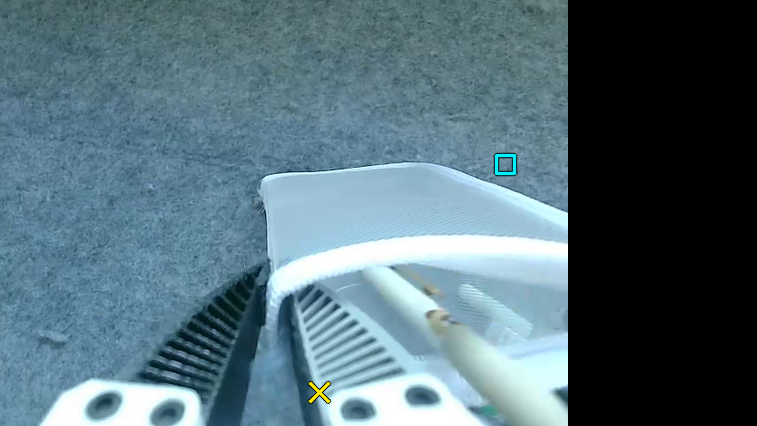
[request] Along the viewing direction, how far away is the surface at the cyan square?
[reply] 11.4 inches
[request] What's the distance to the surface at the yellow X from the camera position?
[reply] 3.2 inches
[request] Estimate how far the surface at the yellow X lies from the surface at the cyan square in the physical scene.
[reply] 10.6 inches
